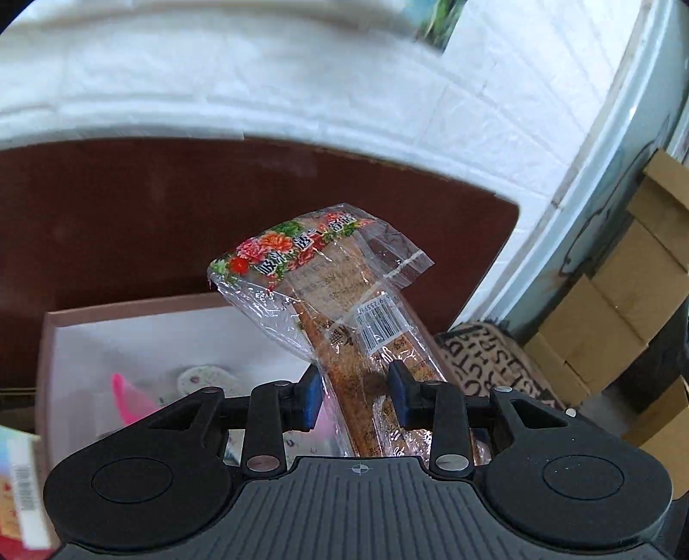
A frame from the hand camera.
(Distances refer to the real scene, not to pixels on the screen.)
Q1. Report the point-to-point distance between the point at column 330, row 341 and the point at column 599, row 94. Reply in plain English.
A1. The real-world distance between the point at column 330, row 341 and the point at column 599, row 94 is approximately 60.8 centimeters.

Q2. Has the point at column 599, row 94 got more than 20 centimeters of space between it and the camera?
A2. Yes.

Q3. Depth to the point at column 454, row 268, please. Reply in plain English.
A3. In this image, the depth of the point at column 454, row 268 is roughly 38.4 centimeters.

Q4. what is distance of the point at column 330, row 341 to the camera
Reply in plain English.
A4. The distance from the camera to the point at column 330, row 341 is 14.5 centimeters.

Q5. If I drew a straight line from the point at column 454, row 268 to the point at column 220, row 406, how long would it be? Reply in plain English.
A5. The segment joining the point at column 454, row 268 and the point at column 220, row 406 has a length of 34.5 centimeters.

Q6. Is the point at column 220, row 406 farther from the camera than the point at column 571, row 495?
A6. Yes.

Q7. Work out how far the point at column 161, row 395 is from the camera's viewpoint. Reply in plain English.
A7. Measured from the camera, the point at column 161, row 395 is 25.0 centimeters away.

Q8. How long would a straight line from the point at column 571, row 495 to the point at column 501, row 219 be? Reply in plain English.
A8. The straight-line distance between the point at column 571, row 495 and the point at column 501, row 219 is 37.3 centimeters.

